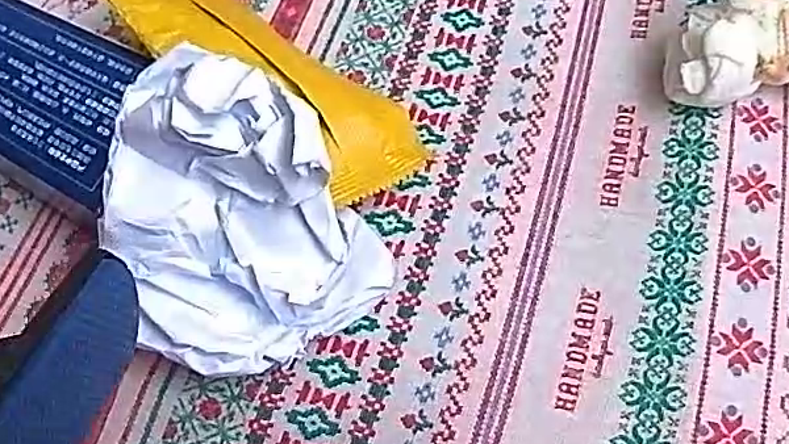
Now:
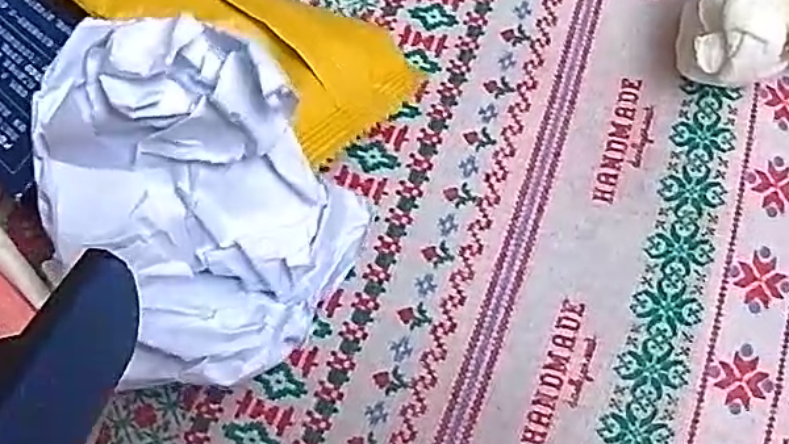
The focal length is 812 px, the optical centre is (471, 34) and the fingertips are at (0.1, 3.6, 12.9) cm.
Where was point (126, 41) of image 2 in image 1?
[200, 72]
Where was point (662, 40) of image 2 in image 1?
[650, 71]
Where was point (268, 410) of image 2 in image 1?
[326, 396]
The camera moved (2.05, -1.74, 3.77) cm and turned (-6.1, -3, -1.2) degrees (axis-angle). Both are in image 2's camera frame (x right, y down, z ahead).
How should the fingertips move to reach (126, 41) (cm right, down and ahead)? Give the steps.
Match in image 1: (200, 72)
Lens distortion: too large to triangulate
Estimated depth ≈ 15.4 cm
Right of the camera ≈ -7.0 cm
Down from the camera ≈ 0.1 cm
From the fingertips = (right, down, depth) - fingertips = (-7.0, 0.1, 15.4) - (0.1, 3.6, 12.9) = (-7.1, -3.5, 2.5) cm
Between the fingers? no
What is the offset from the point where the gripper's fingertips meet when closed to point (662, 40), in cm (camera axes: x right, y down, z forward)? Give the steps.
Match in image 1: (650, 71)
Lens distortion: small
With the camera's turn undone = (650, 71) rotated by (6.1, 3, 1.2) degrees = (695, -11)
Shift in y = -11 - 40 = -51 px
Pixels from centre = -11 - 34 = -45 px
Depth = (focal length · move down - pixels from centre · move ahead) / shift = (812 · (-1.74) - (-45) · 3.77) / (-51) = (-1412.88 - (-169.65)) / (-51) = -1243.23 / (-51) = 24.4 cm
Right of the camera = (x - centre x) · depth / focal length = (662 - 471) · 24.4 / 812 = 5.7 cm
Down from the camera = (y - centre y) · depth / focal length = (40 - 34) · 24.4 / 812 = 0.2 cm
From the fingertips = (right, down, depth) - fingertips = (5.7, 0.2, 24.4) - (0.1, 3.6, 12.9) = (5.6, -3.4, 11.5) cm
Between the fingers? no
